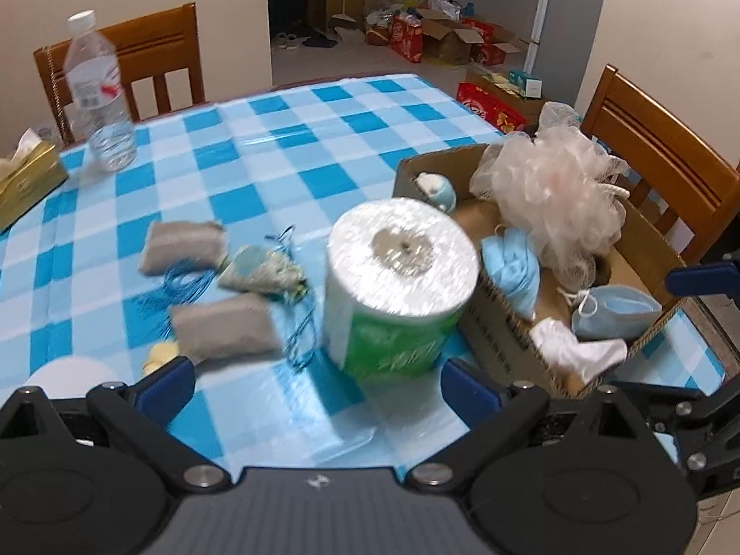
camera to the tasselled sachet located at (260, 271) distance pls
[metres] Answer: That's 0.331m.
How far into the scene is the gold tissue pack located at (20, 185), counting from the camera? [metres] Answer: Roughly 0.398m.
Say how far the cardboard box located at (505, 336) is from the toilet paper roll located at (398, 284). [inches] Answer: Approximately 3.8in.
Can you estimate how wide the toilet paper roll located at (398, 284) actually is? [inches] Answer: Close to 3.6in.
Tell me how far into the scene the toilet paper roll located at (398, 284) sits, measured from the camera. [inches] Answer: Close to 8.9in.
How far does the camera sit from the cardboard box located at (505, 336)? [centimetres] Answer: The camera is 24.9cm from the cardboard box located at (505, 336).
